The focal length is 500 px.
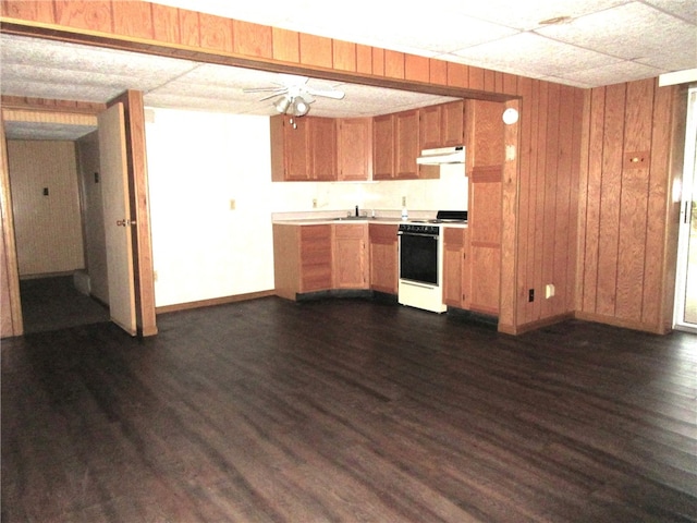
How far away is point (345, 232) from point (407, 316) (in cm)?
152

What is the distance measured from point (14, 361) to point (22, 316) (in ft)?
4.95

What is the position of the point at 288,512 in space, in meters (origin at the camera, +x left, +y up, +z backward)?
(0.26, -1.10, -2.16)

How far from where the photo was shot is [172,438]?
285cm

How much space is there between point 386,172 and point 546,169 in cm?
222

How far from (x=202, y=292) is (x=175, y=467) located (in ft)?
12.6

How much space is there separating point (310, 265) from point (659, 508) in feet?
15.2

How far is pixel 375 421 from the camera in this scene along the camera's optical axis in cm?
302

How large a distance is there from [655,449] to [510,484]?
922 millimetres

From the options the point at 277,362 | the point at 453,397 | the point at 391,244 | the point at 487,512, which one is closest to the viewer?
the point at 487,512

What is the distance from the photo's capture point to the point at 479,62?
388 centimetres

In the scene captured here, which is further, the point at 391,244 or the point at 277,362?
the point at 391,244

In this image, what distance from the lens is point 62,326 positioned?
5.37m

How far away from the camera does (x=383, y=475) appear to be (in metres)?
2.44

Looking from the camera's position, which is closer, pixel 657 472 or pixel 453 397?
pixel 657 472

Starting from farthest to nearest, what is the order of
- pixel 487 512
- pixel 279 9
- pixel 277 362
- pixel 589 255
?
pixel 589 255 → pixel 277 362 → pixel 279 9 → pixel 487 512

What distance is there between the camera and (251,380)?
3699 millimetres

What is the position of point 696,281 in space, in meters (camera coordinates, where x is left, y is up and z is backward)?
(-3.49, -0.20, -4.98)

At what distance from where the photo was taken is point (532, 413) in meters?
3.08

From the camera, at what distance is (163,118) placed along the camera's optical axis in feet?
18.8

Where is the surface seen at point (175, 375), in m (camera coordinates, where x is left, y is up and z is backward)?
(1.34, -0.88, -3.84)

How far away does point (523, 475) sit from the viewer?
95.1 inches

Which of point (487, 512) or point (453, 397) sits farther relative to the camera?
point (453, 397)
